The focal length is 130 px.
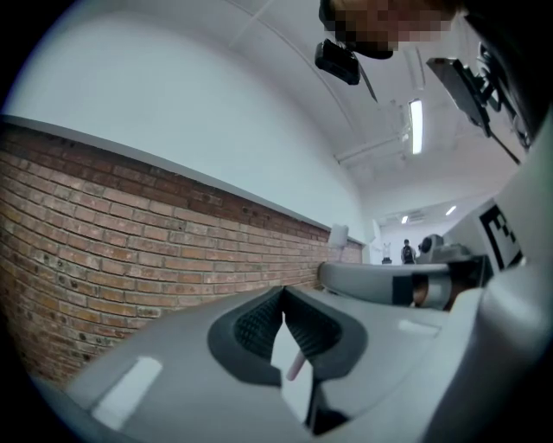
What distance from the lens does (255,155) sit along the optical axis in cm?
75.2

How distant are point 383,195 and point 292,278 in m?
3.104

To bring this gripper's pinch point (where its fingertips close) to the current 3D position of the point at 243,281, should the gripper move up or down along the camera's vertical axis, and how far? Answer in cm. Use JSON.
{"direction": "down", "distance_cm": 29.2}

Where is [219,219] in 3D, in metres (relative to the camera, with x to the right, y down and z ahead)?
(-0.316, -0.009, 0.668)

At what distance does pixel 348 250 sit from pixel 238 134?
219.3 centimetres

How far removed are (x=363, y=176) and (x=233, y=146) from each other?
3.238m

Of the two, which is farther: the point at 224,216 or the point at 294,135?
the point at 294,135

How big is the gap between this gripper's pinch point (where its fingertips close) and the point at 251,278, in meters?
0.704

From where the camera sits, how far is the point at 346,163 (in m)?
2.479

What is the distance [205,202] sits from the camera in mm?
626

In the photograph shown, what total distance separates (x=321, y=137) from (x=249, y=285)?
2.174 m

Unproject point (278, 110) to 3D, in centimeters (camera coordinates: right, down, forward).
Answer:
(0.1, -109.1, 105.6)

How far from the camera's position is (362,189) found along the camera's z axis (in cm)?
302.3

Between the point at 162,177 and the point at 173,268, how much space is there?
42.7 centimetres

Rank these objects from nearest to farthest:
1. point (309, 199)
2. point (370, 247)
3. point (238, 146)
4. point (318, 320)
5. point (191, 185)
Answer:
point (318, 320) < point (191, 185) < point (238, 146) < point (309, 199) < point (370, 247)

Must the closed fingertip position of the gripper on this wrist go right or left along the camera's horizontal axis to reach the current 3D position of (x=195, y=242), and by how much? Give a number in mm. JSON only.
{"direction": "left", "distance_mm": 406}

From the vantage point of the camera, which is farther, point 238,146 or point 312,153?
point 312,153

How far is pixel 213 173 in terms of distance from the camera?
549 mm

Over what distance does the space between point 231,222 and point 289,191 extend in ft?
1.532

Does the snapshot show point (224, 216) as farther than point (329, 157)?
No

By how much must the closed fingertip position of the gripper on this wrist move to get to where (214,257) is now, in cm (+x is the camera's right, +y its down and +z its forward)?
(-33.2, 13.2, 50.1)

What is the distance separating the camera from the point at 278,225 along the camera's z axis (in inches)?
38.21

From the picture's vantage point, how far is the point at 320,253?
1.335 meters

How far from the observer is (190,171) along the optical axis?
494mm

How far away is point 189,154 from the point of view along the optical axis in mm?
475

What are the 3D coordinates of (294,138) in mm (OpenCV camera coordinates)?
(153, -810, 1140)

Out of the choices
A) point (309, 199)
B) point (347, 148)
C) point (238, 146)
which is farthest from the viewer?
point (347, 148)
